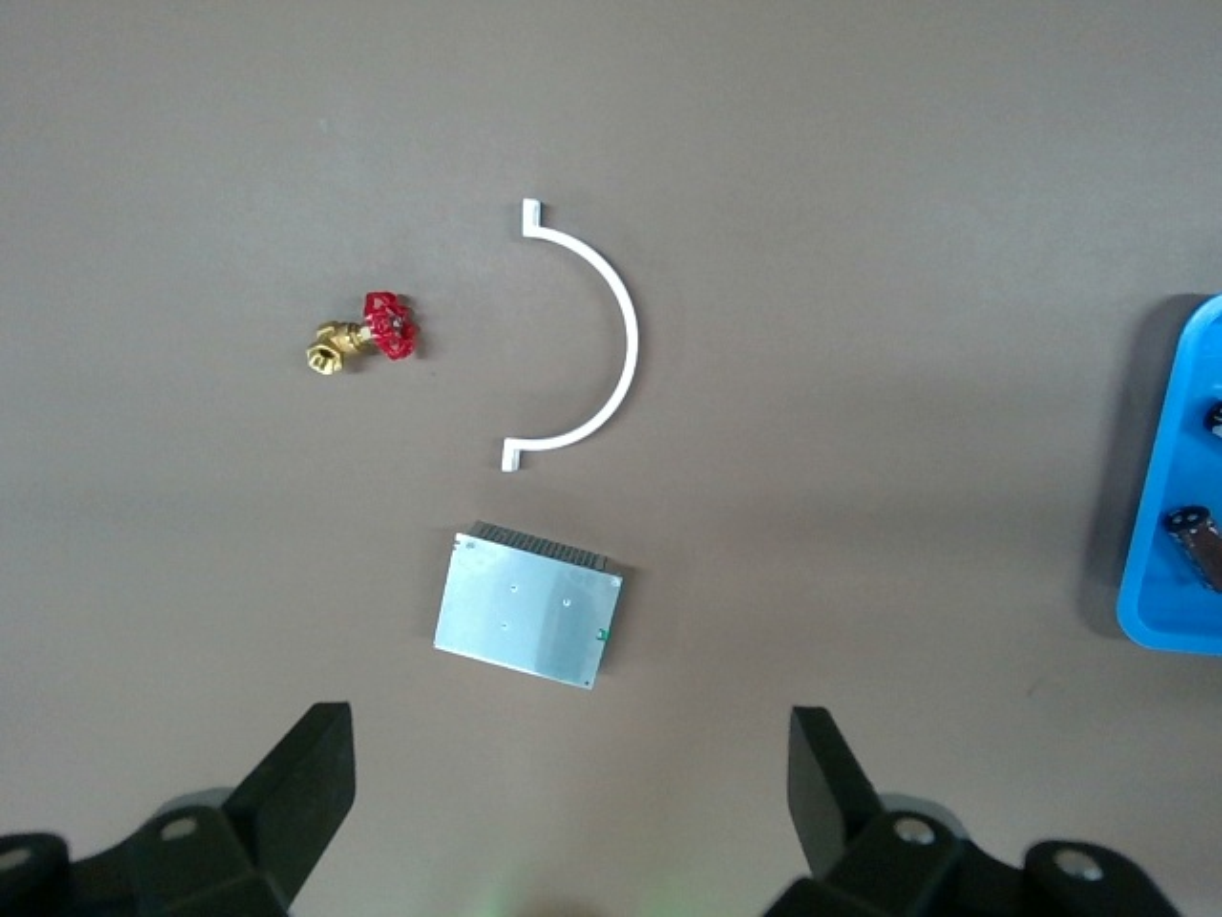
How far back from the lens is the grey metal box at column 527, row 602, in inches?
22.2 inches
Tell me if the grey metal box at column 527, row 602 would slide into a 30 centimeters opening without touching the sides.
Yes
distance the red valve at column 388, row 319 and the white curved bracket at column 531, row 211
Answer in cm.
12.7 centimeters
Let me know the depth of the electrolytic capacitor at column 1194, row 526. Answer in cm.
52.9 centimeters
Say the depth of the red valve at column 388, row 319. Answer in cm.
52.2 centimeters
